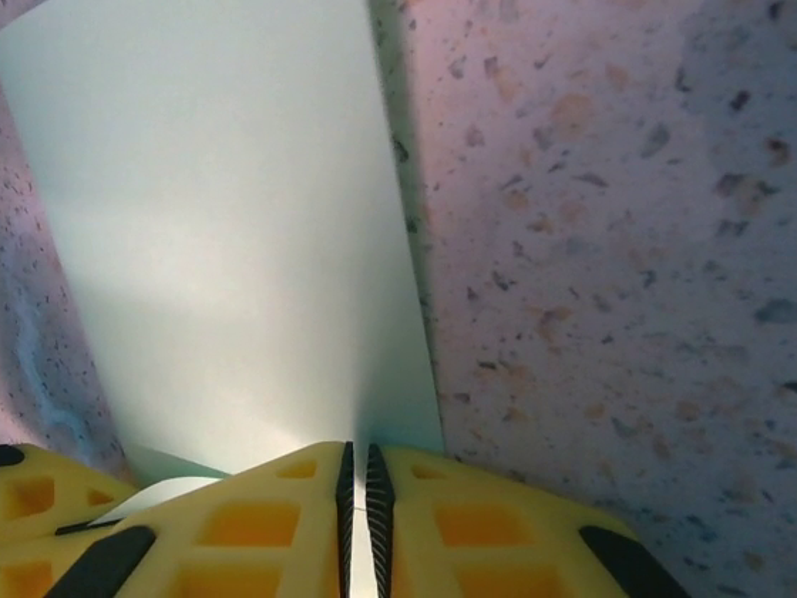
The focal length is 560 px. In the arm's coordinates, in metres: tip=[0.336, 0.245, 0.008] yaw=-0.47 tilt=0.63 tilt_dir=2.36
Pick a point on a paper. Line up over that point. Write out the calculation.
Paper: pixel (225, 228)
Spot straight below the gripper: (369, 464)
Gap right in the image ≈ -0.029 m
Gap up in the image ≈ 0.038 m
Image right, in the arm's axes = (cos(yaw), sin(yaw)) = (cos(-0.47), sin(-0.47)) = (0.892, -0.453)
Image up, in the arm's axes = (-sin(yaw), cos(yaw)) = (0.453, 0.892)
Move = gap right × image right + gap up × image up = -0.029 × (0.892, -0.453) + 0.038 × (0.453, 0.892) = (-0.009, 0.047) m
Goal = tip + move = (0.336, 0.245) + (-0.009, 0.047) = (0.327, 0.292) m
Distance to move = √((-0.009)² + 0.047²) = 0.048 m
Already lined up (within 0.02 m)? 0.048 ≥ 0.02, so no
